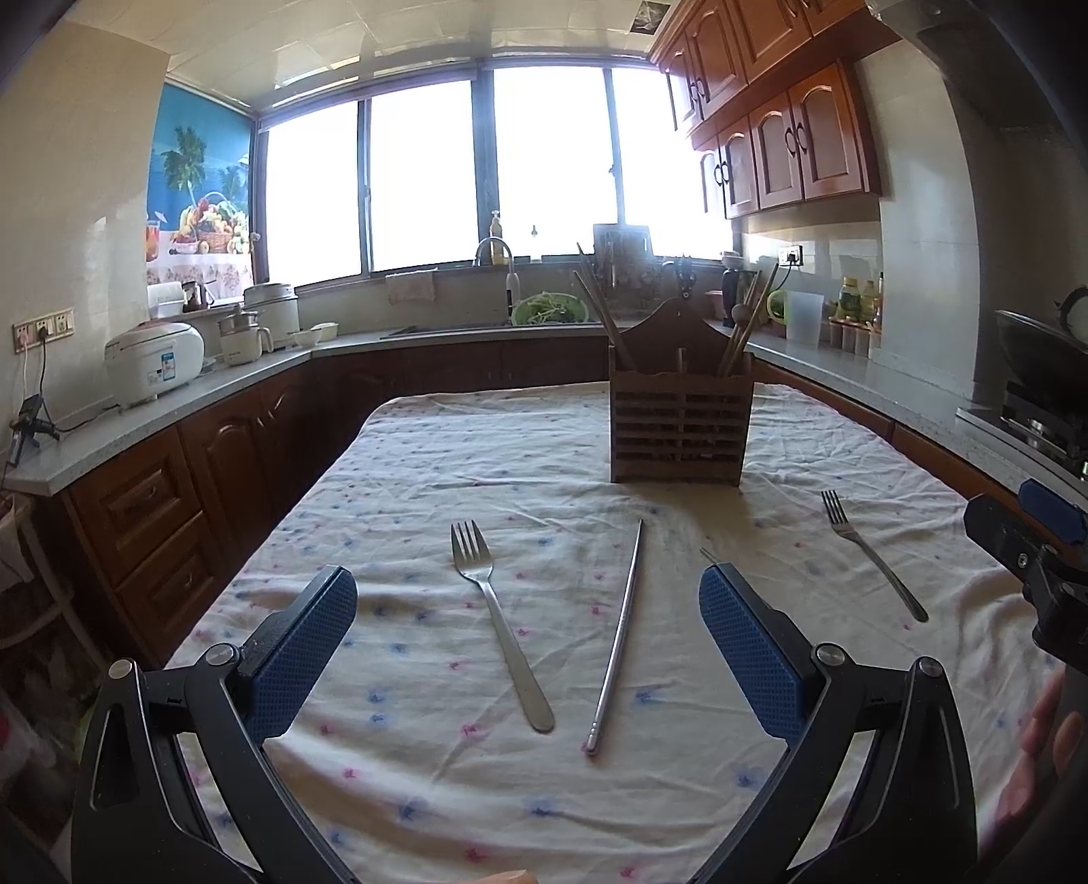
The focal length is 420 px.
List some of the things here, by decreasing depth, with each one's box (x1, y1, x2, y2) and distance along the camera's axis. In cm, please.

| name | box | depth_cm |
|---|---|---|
| green vegetable basket | [511, 292, 589, 326] | 162.2 |
| white rice cooker | [243, 283, 301, 350] | 150.0 |
| white electric kettle | [218, 307, 274, 367] | 125.0 |
| seasoning bottle | [836, 277, 862, 322] | 101.8 |
| translucent plastic pitcher | [785, 291, 824, 347] | 97.1 |
| seasoning bottle | [860, 279, 878, 323] | 94.9 |
| wooden utensil holder | [609, 347, 754, 486] | 39.3 |
| silver fork | [451, 521, 555, 733] | 31.3 |
| silver fork | [821, 490, 929, 623] | 30.8 |
| metal chopstick | [584, 520, 644, 755] | 16.1 |

